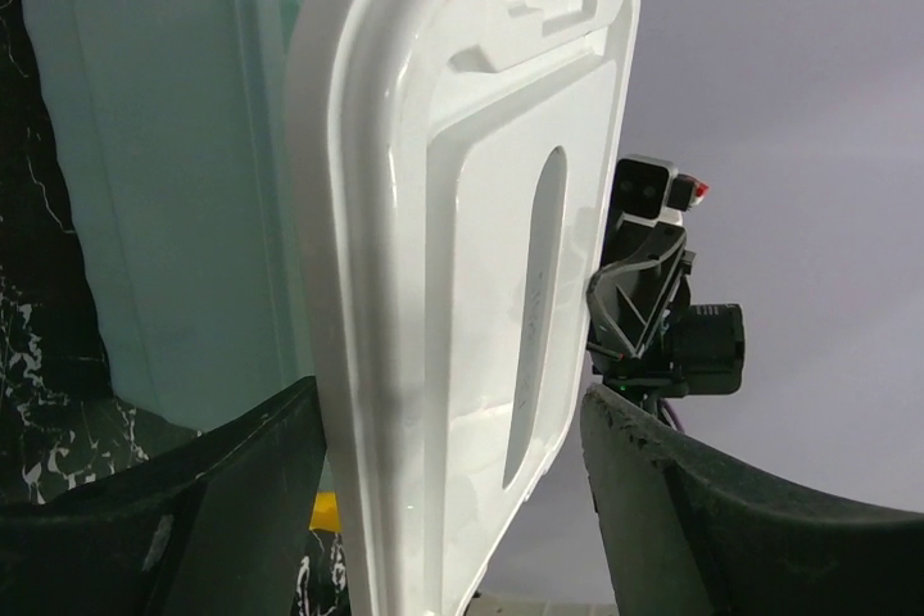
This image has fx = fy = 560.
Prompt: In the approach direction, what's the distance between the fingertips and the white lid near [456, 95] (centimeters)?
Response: 4.2cm

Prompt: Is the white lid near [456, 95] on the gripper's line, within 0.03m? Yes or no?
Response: no

